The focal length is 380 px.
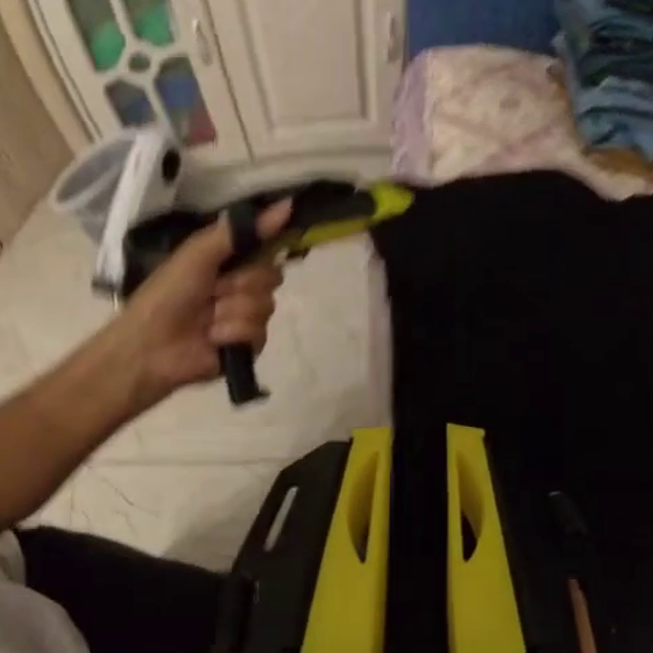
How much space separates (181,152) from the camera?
4.786 ft

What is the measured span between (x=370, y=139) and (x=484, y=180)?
110.8cm

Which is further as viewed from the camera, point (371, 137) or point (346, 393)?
point (371, 137)

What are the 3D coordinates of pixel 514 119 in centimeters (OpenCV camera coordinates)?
(24.7, -32.5, 50.1)

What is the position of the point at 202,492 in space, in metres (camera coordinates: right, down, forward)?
(-0.344, 0.404, 0.941)

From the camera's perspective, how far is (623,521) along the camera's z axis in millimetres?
198

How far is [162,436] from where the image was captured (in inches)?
41.36

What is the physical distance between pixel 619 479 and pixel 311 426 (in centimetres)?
77.3

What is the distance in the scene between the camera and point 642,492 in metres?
0.204

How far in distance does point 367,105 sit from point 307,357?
876 millimetres

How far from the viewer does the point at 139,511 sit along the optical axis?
3.238 feet

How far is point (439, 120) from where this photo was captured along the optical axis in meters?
0.532

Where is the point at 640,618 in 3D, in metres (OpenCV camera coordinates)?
(0.219, 0.201, 0.153)

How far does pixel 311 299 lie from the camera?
3.753ft

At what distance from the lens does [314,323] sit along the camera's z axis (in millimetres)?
1094

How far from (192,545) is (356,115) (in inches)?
55.34

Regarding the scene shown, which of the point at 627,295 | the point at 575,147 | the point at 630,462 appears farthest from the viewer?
the point at 575,147

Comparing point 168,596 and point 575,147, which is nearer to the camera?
point 168,596

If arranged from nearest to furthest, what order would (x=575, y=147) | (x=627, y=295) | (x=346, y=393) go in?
(x=627, y=295) < (x=575, y=147) < (x=346, y=393)

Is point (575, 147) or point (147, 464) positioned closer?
point (575, 147)

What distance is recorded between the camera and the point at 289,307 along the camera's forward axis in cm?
115.0

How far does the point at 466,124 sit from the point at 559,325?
1.179ft

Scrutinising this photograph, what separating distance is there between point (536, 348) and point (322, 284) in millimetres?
901
